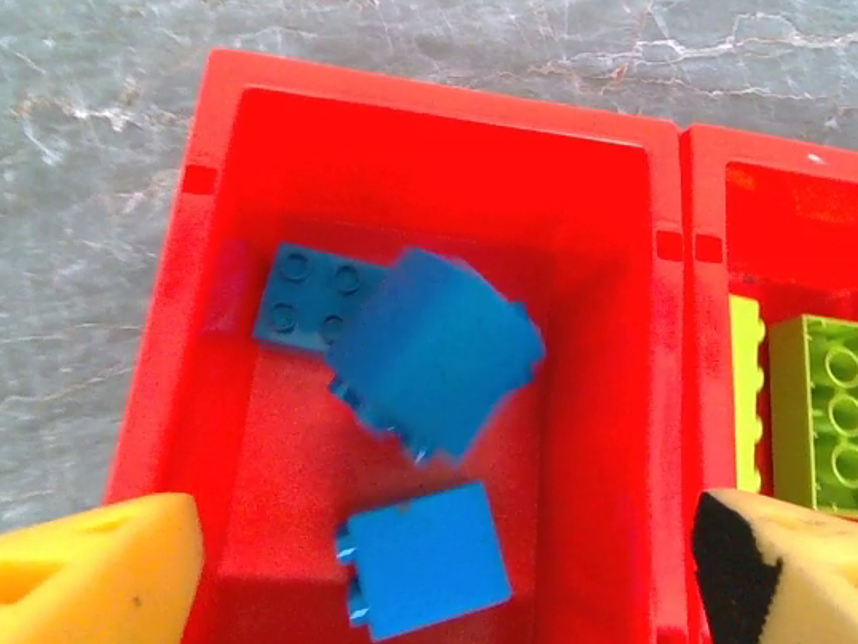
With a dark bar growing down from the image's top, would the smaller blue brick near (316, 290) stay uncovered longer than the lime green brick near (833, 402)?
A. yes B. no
B
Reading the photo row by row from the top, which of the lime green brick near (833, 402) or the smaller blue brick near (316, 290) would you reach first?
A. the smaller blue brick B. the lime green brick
A
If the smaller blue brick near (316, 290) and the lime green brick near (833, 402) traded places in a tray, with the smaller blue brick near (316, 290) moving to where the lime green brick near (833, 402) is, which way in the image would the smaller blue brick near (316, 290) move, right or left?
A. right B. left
A
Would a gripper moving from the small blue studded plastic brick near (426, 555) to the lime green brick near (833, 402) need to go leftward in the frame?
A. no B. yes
A
